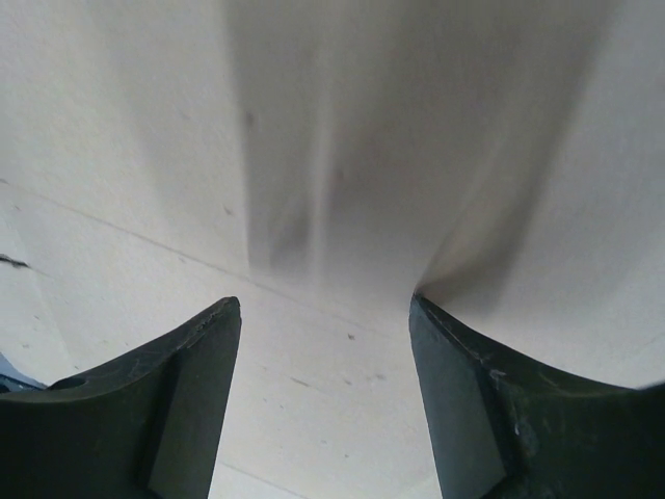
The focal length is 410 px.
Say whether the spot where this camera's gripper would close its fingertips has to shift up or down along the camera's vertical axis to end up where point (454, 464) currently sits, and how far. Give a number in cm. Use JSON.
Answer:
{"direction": "down", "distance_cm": 3.3}

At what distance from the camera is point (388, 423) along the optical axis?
0.701ft

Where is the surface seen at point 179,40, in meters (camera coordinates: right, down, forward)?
(-0.040, -0.058, 0.109)

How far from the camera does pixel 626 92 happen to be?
0.289 ft

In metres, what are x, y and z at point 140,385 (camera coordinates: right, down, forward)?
(-0.034, 0.024, 0.073)

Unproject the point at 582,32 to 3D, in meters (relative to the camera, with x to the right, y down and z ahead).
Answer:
(0.053, -0.046, 0.084)

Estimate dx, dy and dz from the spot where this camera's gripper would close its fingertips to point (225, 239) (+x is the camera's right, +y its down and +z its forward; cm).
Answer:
(-3.6, -2.3, 0.7)

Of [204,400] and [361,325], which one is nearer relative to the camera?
[204,400]

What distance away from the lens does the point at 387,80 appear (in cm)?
10.1

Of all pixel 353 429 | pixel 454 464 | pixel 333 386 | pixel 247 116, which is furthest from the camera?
pixel 353 429

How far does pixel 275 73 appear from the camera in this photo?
0.353ft

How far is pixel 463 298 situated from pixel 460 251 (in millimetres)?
21

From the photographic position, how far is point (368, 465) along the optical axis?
25.7 cm

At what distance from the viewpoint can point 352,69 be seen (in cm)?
10.1

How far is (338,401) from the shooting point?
0.213 m

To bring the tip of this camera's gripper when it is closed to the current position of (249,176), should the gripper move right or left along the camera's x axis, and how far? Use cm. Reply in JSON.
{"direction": "left", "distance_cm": 2.3}

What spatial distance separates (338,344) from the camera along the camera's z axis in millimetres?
179

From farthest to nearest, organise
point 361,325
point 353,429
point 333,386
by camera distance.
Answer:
point 353,429
point 333,386
point 361,325

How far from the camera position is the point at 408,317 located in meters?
0.154

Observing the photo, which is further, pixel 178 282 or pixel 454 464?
pixel 178 282

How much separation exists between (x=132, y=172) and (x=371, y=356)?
0.396ft

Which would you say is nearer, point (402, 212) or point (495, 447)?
point (495, 447)

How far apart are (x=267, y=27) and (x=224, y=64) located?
1.7cm

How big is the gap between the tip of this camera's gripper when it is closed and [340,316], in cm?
2.0

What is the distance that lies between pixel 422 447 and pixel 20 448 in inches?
8.25

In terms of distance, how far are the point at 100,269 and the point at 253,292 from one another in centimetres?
8.2

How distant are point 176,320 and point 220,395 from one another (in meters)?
0.093
